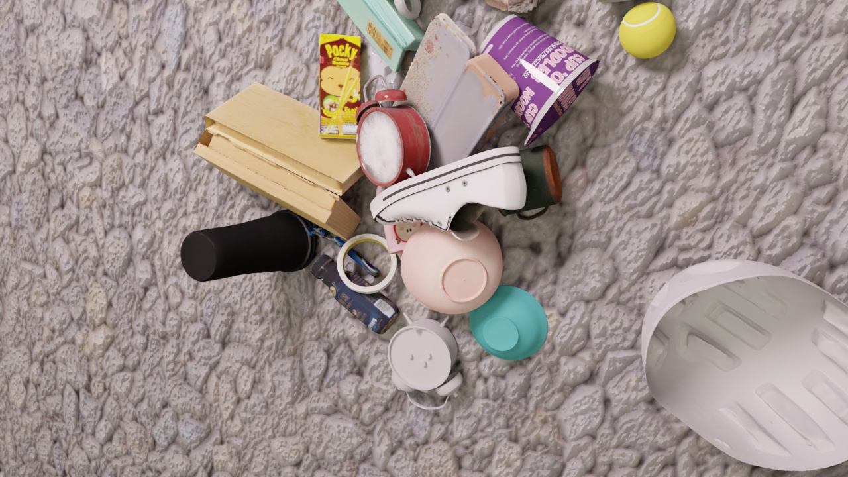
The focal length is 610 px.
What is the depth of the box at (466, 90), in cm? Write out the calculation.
Edge pixels: (416, 53), (495, 129)
Physical size parallel to the image plane ~ 15.0 cm
Apparent size = sqrt((495 - 416)**2 + (129 - 53)**2) = 110 px
Depth = focal length * physical size / apparent size = 610 * 15.0 / 110 = 83.2 cm
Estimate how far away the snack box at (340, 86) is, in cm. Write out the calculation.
Edge pixels: (340, 34), (338, 138)
Physical size parallel to the image plane ~ 15.4 cm
Apparent size = sqrt((340 - 338)**2 + (138 - 34)**2) = 104 px
Depth = focal length * physical size / apparent size = 610 * 15.4 / 104 = 90.3 cm
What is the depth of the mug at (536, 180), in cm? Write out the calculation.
Edge pixels: (531, 148), (530, 219)
Physical size parallel to the image plane ~ 9.8 cm
Apparent size = sqrt((531 - 530)**2 + (219 - 148)**2) = 71 px
Depth = focal length * physical size / apparent size = 610 * 9.8 / 71 = 84.2 cm
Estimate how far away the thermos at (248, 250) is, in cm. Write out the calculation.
Edge pixels: (180, 254), (317, 239)
Physical size parallel to the image plane ~ 21.5 cm
Apparent size = sqrt((317 - 180)**2 + (254 - 239)**2) = 138 px
Depth = focal length * physical size / apparent size = 610 * 21.5 / 138 = 95.0 cm
